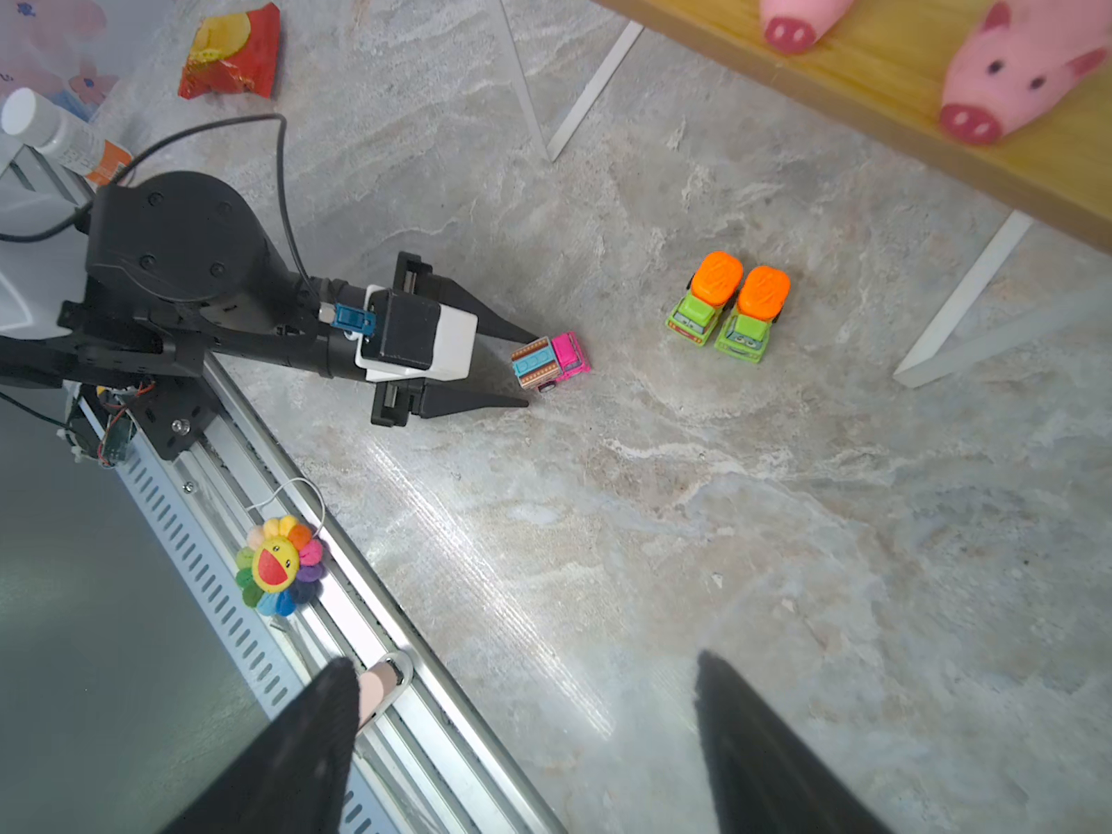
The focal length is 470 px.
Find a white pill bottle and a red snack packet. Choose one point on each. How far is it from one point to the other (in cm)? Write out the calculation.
White pill bottle: pixel (37, 123), depth ≈ 40.2 cm
Red snack packet: pixel (235, 44), depth ≈ 42.2 cm
Gap across the image ≈ 17.7 cm
Depth gap = 42.2 - 40.2 = 2.0 cm
Distance = √(gap across the image² + depth gap²) = √(17.7² + 2.0²) = 17.8 cm
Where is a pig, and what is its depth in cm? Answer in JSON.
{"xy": [1037, 44], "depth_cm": 12.8}
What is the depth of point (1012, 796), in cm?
25.9
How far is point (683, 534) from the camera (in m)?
0.316
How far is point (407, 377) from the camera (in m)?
0.266
